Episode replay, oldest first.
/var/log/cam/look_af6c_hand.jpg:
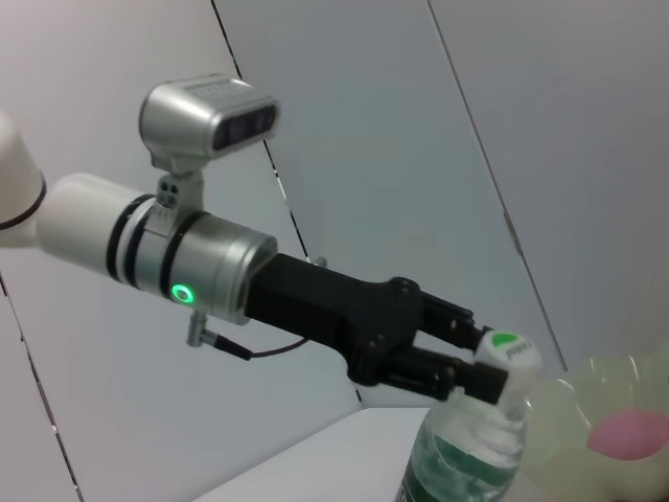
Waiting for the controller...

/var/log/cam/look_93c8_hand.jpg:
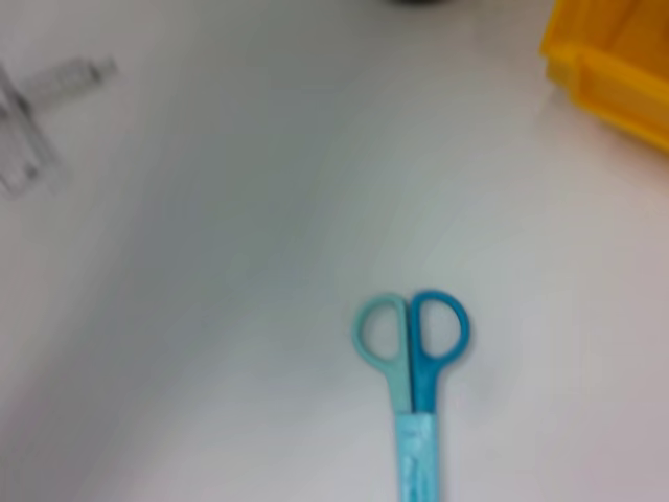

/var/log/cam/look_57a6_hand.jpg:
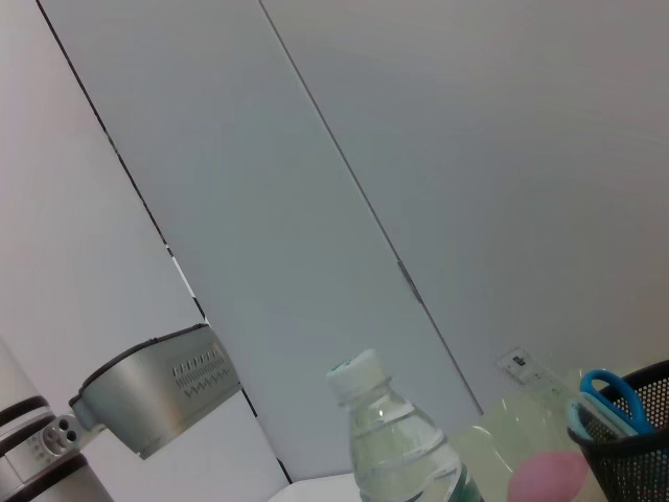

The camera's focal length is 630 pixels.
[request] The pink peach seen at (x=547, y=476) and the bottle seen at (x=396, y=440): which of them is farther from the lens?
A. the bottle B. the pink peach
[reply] B
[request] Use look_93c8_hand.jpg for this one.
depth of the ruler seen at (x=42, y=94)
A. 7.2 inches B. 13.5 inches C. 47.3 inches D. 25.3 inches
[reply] B
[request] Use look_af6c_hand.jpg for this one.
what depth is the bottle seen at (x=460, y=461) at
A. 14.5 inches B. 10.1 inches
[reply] A
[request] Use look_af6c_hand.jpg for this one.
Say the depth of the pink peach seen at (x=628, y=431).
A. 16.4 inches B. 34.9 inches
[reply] A
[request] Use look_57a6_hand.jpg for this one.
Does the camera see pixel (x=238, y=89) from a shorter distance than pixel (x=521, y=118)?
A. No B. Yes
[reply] A
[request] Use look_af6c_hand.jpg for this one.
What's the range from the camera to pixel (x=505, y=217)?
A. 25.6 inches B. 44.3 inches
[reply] A
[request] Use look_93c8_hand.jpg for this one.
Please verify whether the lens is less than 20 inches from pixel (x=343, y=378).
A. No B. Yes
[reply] B
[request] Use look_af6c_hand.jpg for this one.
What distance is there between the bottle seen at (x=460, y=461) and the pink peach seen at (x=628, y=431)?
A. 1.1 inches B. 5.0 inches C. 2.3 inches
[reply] B
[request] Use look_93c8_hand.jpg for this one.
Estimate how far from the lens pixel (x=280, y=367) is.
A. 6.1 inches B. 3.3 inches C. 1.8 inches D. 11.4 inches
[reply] D
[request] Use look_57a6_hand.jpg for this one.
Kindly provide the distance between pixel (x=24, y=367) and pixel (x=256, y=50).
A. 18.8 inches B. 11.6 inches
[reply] A
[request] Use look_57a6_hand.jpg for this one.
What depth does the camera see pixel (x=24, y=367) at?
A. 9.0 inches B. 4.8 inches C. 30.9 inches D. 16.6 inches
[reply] C
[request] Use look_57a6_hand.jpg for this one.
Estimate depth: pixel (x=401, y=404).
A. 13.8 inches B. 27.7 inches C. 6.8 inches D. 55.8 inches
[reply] A
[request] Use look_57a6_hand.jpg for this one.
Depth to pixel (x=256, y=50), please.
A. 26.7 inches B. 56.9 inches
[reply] A
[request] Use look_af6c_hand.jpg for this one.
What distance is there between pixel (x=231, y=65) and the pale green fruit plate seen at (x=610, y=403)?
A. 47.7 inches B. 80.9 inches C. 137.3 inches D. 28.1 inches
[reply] D
